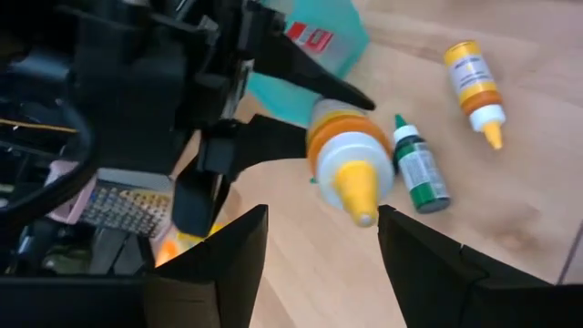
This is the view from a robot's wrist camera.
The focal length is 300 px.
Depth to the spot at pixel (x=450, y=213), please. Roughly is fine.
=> approx. 302 mm
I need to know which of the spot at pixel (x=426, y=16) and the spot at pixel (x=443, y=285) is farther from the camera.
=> the spot at pixel (x=426, y=16)
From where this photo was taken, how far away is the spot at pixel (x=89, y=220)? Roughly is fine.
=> approx. 602 mm
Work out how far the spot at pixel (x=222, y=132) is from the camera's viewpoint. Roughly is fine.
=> approx. 175 mm
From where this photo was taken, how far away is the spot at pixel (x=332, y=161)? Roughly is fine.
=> approx. 108 mm
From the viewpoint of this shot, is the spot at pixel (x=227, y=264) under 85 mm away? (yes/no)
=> yes
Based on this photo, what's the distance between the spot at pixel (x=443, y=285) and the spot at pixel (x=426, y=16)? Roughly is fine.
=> approx. 413 mm
